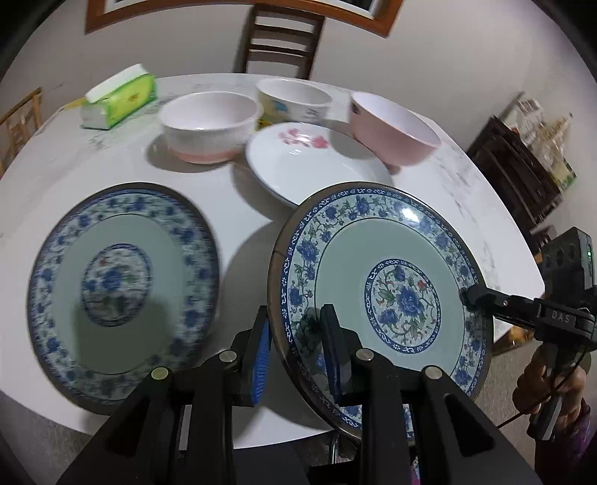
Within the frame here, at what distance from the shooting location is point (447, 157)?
0.456m

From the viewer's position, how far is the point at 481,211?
0.360m

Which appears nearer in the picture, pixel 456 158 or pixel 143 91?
pixel 143 91

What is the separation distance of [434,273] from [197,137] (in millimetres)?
241

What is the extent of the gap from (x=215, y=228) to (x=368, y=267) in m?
0.134

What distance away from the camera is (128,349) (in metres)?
0.119

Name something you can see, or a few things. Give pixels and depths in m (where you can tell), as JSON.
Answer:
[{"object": "tissue pack", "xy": [119, 99]}, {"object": "pink bowl", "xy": [392, 130], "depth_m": 0.234}, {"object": "white-and-pink bowl", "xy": [209, 126]}, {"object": "white marble table", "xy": [111, 160], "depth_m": 0.213}, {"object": "patterned bowl", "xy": [294, 100]}, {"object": "chair", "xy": [280, 37]}]

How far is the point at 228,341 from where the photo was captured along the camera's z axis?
0.150 m

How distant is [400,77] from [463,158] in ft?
2.917

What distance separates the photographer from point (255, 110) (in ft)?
0.735

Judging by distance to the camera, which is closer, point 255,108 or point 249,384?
point 249,384

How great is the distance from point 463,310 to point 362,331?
0.319ft

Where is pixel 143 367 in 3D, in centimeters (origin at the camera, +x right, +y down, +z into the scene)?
(-10.4, 7.7, 11.5)

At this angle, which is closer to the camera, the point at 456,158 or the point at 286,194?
the point at 286,194

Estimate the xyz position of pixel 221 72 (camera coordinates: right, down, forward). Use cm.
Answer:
(-36.8, -87.4, 80.9)

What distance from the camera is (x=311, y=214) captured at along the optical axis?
149 mm

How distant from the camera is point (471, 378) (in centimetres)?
11.6

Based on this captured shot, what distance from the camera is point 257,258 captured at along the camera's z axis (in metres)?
0.191
